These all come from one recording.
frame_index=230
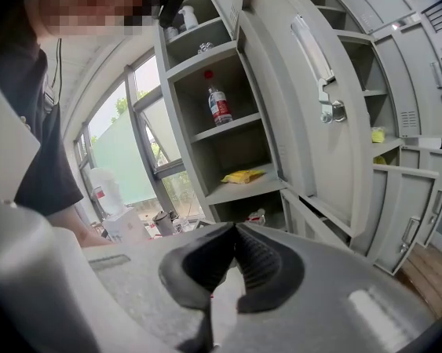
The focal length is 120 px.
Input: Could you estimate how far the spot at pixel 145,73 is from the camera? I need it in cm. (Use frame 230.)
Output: approximately 108.4 cm
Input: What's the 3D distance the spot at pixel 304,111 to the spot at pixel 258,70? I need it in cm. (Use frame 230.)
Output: approximately 17.4 cm
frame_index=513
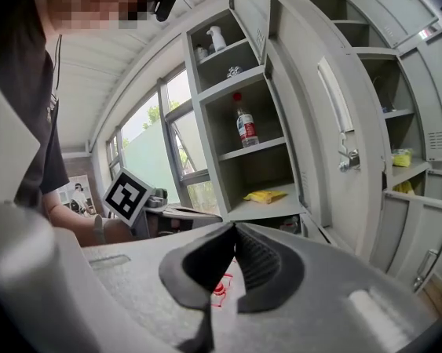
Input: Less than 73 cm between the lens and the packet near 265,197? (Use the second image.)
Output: yes
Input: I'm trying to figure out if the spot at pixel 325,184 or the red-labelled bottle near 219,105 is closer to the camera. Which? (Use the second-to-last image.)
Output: the spot at pixel 325,184
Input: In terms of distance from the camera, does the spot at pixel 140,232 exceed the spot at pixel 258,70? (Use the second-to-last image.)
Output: yes
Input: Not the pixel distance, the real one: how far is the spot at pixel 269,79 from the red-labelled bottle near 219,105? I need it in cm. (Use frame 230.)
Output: approximately 23.5 cm
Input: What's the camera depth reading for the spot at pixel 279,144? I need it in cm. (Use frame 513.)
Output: approximately 35.2 cm
